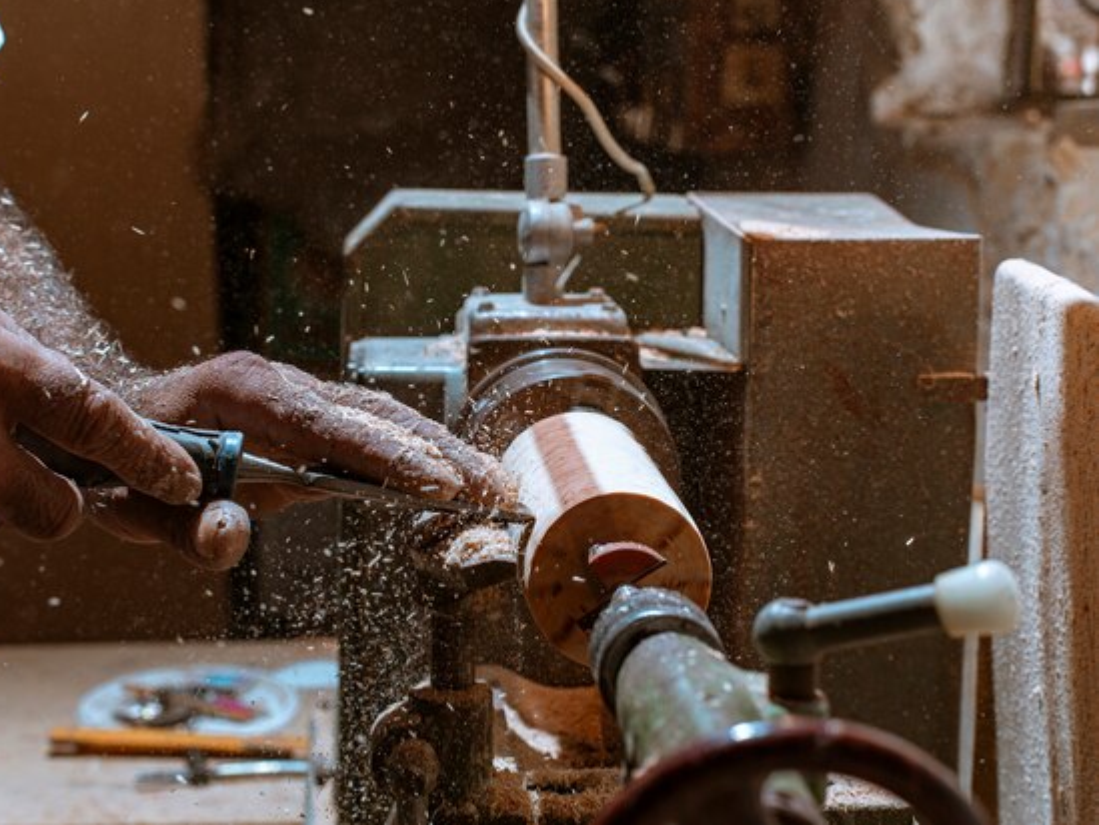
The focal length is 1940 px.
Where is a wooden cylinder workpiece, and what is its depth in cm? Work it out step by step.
Position in the image: (595, 513)
Edges: (567, 413), (587, 659)
Size in the image = sqrt((587 - 567)^2 + (659 - 413)^2) = 247 px
Actual size: about 9.8 cm
Depth = focal length * actual size / size in the image = 1940 * 9.8 / 247 = 77.0 cm
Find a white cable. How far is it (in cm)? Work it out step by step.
Position in the image: (583, 107)
Edges: (517, 15), (653, 195)
Size in the image = sqrt((653 - 517)^2 + (195 - 15)^2) = 226 px
Actual size: about 12.3 cm
Depth = focal length * actual size / size in the image = 1940 * 12.3 / 226 = 105.6 cm
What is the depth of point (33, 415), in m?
0.729
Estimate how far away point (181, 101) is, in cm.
148.7
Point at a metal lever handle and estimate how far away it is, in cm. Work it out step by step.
Position in the image: (875, 623)
Edges: (761, 655), (1015, 585)
Size in the image = sqrt((1015 - 761)^2 + (655 - 585)^2) = 263 px
Actual size: about 8.2 cm
Depth = focal length * actual size / size in the image = 1940 * 8.2 / 263 = 60.5 cm
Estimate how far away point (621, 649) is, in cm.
67.3
